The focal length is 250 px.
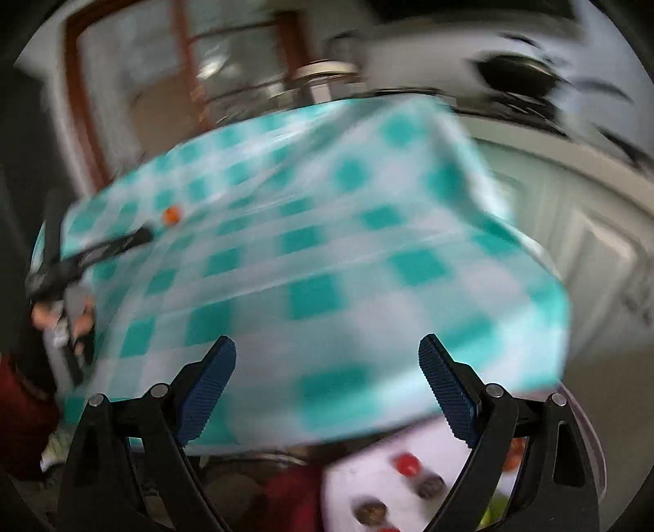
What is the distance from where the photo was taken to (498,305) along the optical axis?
0.206 metres

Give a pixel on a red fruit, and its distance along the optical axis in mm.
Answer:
(407, 464), 266 mm

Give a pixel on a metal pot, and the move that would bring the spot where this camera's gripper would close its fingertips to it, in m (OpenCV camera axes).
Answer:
(323, 80), offset (-0.023, -0.907, 0.779)

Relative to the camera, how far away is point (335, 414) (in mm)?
171

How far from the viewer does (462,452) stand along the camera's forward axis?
10.39 inches

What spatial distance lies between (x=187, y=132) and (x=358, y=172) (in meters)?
2.764

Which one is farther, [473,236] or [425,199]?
[425,199]

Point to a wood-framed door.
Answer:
[123, 82]

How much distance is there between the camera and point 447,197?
0.319m

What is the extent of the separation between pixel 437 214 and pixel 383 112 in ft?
0.682

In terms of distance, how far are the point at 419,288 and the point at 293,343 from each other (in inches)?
5.36

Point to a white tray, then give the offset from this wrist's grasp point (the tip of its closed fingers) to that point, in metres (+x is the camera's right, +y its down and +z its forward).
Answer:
[367, 483], offset (0.054, 0.266, 0.133)

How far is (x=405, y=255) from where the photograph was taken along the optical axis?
29.2 centimetres

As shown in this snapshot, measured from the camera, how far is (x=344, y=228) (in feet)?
1.195

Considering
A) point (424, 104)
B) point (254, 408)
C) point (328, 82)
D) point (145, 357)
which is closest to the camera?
point (254, 408)

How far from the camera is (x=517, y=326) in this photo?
184 millimetres

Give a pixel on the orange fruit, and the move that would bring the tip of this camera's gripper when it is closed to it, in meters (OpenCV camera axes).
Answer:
(171, 215), offset (-0.394, -0.177, 0.402)

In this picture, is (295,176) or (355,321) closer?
(355,321)

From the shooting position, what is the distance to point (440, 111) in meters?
0.310

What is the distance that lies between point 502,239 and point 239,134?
61.4 centimetres

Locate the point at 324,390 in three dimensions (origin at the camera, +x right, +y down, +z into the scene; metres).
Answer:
(-0.003, 0.092, 0.182)

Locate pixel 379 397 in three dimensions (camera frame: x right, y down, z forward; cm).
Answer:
(3.9, 9.8, 17.6)
